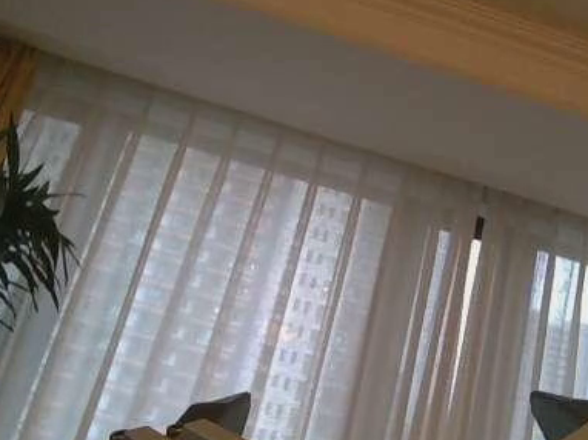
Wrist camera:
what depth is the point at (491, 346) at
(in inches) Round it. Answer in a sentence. The point at (491, 346) is at a depth of 96in.
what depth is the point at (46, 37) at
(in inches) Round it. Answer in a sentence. The point at (46, 37) is at a depth of 92in.
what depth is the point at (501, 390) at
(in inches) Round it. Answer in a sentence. The point at (501, 390) is at a depth of 94in.
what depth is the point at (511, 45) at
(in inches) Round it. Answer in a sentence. The point at (511, 45) is at a depth of 71in.
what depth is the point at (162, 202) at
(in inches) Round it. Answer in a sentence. The point at (162, 202) is at a depth of 98in.
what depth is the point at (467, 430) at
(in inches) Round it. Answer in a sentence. The point at (467, 430) is at a depth of 91in.
